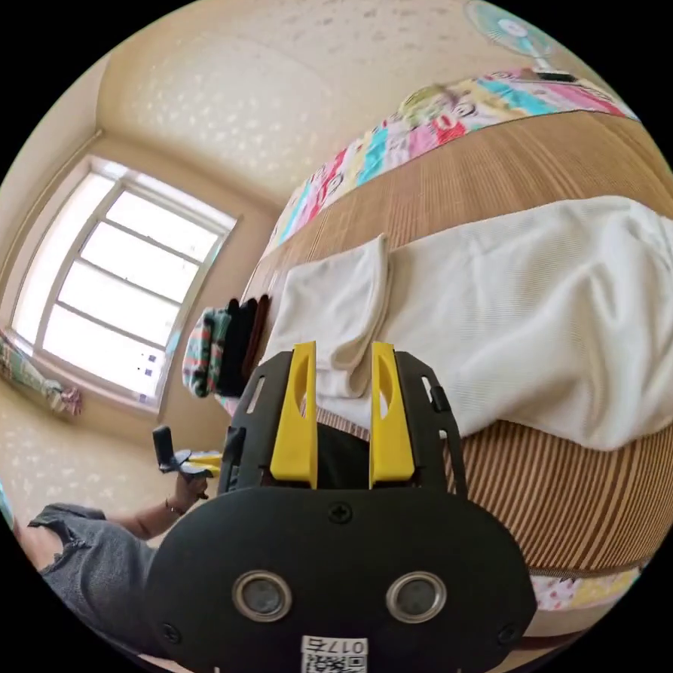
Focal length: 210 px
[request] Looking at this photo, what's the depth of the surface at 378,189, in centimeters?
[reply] 57 cm
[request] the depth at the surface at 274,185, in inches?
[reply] 65 in
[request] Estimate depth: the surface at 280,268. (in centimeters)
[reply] 94 cm
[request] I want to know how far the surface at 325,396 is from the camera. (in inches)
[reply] 12 in
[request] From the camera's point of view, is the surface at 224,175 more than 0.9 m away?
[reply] yes
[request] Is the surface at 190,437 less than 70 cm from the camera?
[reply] no
